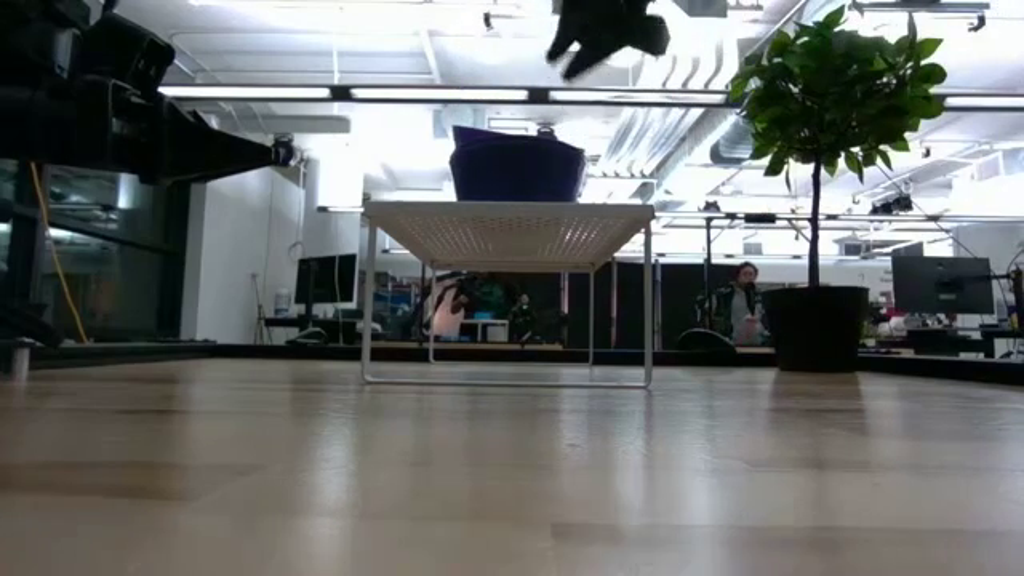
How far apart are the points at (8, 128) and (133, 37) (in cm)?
10.6
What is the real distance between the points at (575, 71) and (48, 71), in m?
0.427
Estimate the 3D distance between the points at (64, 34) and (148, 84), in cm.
6.5
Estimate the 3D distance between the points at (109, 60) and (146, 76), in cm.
3.1
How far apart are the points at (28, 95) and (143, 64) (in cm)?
7.5
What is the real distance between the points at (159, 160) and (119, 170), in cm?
3.6
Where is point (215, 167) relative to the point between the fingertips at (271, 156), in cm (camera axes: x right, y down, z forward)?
-2.9, 1.6, -2.9
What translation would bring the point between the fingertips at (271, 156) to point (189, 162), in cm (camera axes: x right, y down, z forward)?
-4.3, 1.4, -3.8
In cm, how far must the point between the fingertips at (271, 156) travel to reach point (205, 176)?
6.1
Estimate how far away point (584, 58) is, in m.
0.489
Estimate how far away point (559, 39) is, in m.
0.459
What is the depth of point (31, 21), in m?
0.376
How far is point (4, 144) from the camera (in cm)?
37.0
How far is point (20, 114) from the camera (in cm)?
36.2
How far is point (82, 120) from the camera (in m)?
0.315
